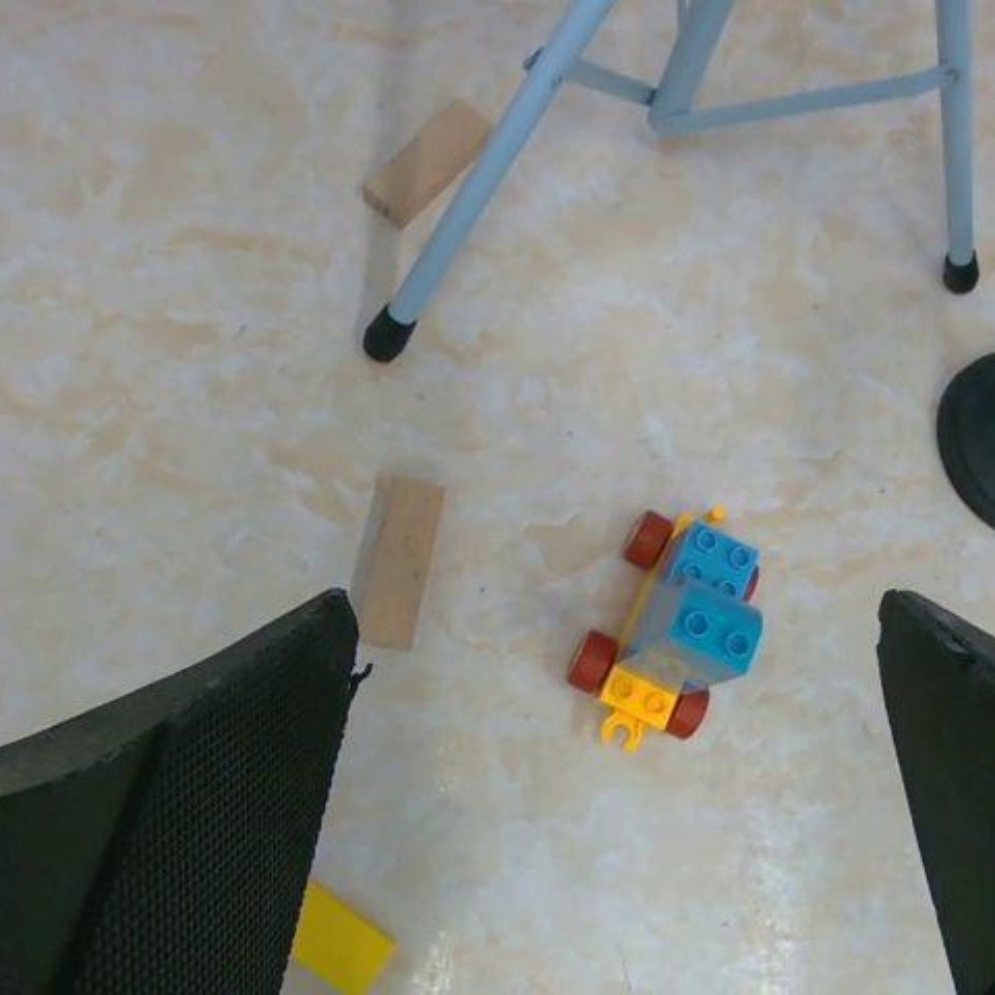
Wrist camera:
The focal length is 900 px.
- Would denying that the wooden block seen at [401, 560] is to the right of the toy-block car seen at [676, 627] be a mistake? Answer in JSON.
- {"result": "no"}
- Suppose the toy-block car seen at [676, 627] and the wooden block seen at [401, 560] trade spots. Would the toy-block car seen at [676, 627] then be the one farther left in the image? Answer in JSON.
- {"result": "yes"}
